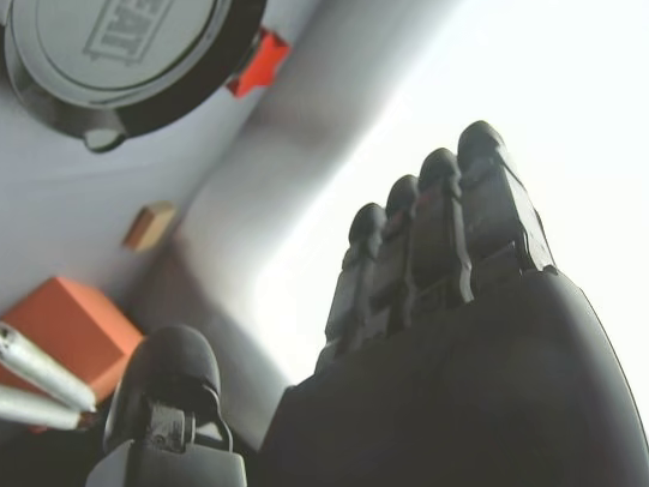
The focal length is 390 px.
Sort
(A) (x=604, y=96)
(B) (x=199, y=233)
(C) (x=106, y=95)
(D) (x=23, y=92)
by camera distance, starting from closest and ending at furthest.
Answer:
(D) (x=23, y=92) < (C) (x=106, y=95) < (A) (x=604, y=96) < (B) (x=199, y=233)

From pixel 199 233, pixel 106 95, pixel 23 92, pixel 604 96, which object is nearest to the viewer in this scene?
pixel 23 92

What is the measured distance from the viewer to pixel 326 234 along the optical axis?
1.598ft

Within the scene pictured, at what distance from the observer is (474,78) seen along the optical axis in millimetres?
377

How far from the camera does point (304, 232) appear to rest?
1.631 feet

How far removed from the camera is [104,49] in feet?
0.804

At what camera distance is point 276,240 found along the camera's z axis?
51.5 centimetres

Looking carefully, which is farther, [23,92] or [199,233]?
[199,233]

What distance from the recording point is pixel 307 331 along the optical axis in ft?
1.850

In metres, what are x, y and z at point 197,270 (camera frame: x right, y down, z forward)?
(-0.177, 0.039, 0.573)

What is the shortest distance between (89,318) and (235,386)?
11.57 inches

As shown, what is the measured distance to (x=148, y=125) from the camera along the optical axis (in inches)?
11.73

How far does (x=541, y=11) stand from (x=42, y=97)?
0.377 meters

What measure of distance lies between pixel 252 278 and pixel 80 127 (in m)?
0.324

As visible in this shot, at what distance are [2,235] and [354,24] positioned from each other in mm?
342

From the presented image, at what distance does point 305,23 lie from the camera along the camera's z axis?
0.391 metres

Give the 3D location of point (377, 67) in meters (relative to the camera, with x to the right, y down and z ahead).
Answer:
(0.052, -0.171, 0.399)

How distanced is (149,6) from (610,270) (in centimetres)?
46.0

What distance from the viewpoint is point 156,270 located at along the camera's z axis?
598 mm

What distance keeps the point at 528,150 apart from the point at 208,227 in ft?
1.280

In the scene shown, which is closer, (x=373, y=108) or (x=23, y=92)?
(x=23, y=92)

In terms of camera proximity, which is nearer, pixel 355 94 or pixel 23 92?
pixel 23 92

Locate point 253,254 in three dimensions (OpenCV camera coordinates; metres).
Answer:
(-0.093, 0.016, 0.534)
